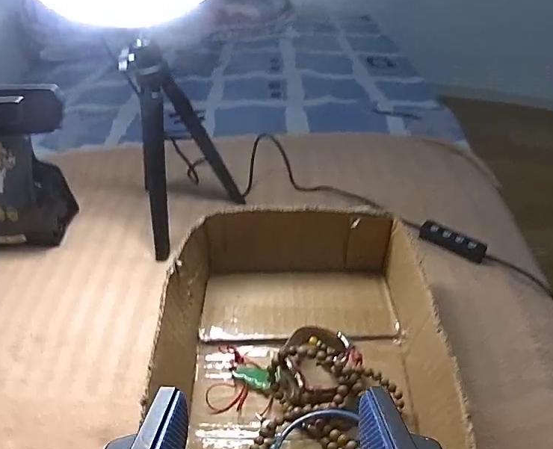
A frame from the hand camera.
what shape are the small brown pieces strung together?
They are round, like little balls.
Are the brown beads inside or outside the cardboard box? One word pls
Inside
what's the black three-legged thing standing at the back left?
It's a small tripod with a bright light on top.
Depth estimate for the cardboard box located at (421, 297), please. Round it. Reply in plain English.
About 30 centimeters.
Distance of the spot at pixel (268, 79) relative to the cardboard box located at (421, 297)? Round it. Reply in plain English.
I get 66 centimeters.
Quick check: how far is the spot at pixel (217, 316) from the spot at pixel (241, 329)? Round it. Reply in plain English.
2 centimeters
